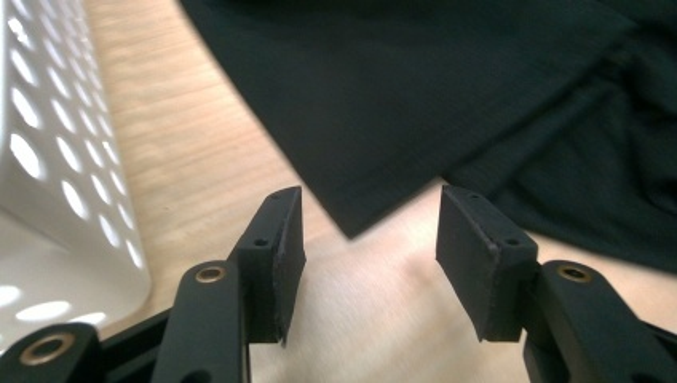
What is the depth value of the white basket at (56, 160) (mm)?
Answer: 78 mm
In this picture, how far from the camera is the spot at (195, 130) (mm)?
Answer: 140 mm
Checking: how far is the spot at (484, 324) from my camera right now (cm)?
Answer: 7.5 cm
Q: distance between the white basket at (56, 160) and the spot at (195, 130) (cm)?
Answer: 6.5 cm
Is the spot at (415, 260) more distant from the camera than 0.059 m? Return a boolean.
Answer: true
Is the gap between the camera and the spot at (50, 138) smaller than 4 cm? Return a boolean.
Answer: false
